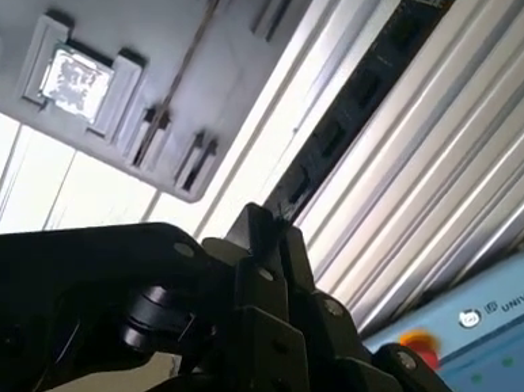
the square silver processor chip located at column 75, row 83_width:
0.037 m
